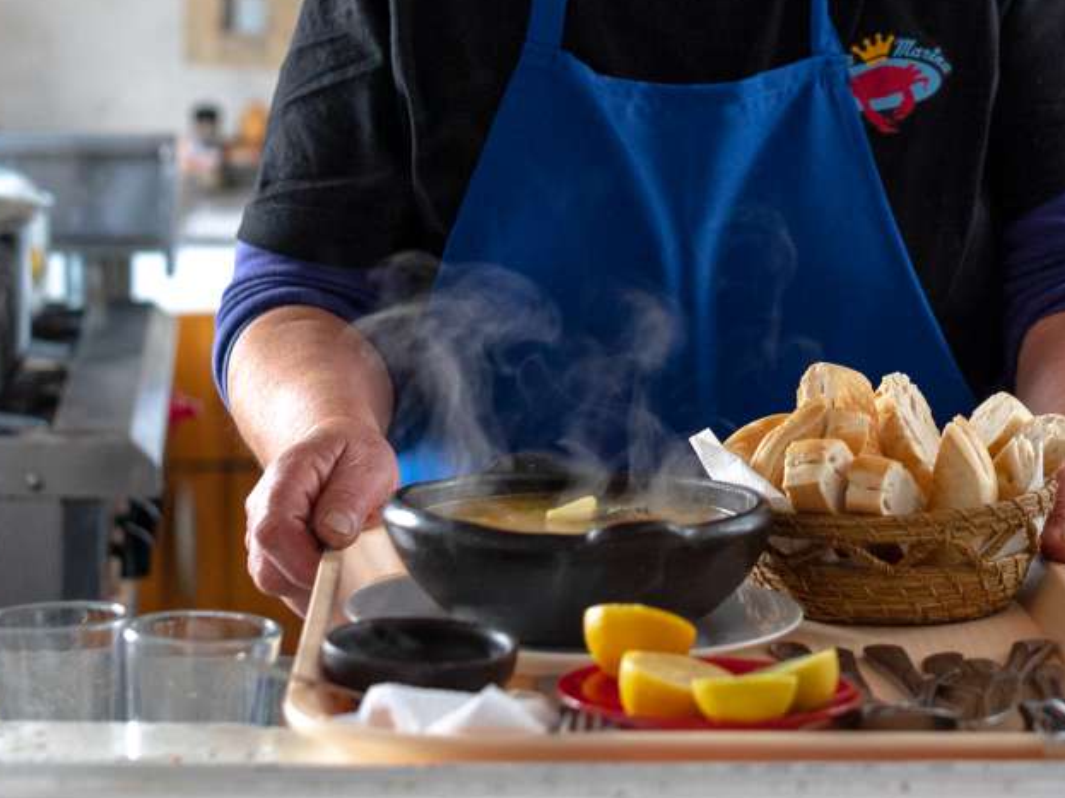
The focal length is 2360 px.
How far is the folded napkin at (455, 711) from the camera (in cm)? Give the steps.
Opposite edges: (357, 708), (557, 716)
Physical size ≈ 8.0 cm
Apparent size = √((557 - 357)² + (716 - 708)²) = 200 px
Distance = focal length · physical size / apparent size = 2360 · 8.0 / 200 = 94.4 cm
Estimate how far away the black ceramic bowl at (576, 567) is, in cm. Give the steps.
Opposite edges: (381, 521), (760, 558)
Physical size ≈ 18.4 cm
Apparent size = √((760 - 381)² + (558 - 521)²) = 381 px
Distance = focal length · physical size / apparent size = 2360 · 18.4 / 381 = 114.0 cm
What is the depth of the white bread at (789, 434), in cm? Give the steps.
Opposite edges: (822, 405), (761, 476)
Physical size ≈ 5.2 cm
Apparent size = √((822 - 761)² + (476 - 405)²) = 94 px
Distance = focal length · physical size / apparent size = 2360 · 5.2 / 94 = 130.6 cm
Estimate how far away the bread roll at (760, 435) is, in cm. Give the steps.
Opposite edges: (790, 413), (744, 463)
Physical size ≈ 3.8 cm
Apparent size = √((790 - 744)² + (463 - 413)²) = 68 px
Distance = focal length · physical size / apparent size = 2360 · 3.8 / 68 = 131.9 cm
